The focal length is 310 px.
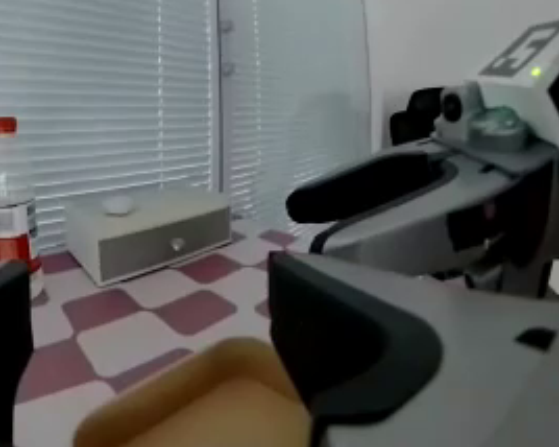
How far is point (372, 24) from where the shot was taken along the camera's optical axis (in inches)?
59.94

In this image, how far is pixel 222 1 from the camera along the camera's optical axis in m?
0.649

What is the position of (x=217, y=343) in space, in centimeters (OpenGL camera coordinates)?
(-4.4, -9.7, -25.9)

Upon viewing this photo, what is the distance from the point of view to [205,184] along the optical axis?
739 millimetres

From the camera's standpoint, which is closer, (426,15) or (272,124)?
(272,124)

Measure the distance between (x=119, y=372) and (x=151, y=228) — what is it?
20.4 centimetres

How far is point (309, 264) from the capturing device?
92 millimetres

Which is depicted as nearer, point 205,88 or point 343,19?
point 205,88

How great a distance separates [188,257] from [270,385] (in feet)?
0.860

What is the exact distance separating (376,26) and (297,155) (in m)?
1.033

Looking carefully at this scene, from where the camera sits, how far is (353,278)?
0.082 meters

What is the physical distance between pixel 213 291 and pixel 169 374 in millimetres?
197

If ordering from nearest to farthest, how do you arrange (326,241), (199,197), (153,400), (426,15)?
(326,241), (153,400), (199,197), (426,15)

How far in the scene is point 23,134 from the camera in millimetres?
368

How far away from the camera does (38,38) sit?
0.335 meters

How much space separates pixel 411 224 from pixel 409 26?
1793 mm

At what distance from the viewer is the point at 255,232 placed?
61.1 centimetres

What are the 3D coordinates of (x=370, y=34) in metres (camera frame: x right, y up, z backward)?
(0.528, 0.914, -1.493)

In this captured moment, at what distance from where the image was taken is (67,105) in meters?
0.416

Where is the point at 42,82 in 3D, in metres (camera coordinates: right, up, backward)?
(-0.370, 0.209, -0.367)

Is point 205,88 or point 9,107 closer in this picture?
point 9,107

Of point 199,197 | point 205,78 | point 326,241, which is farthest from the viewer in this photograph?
point 205,78

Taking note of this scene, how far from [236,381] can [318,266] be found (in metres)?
0.226
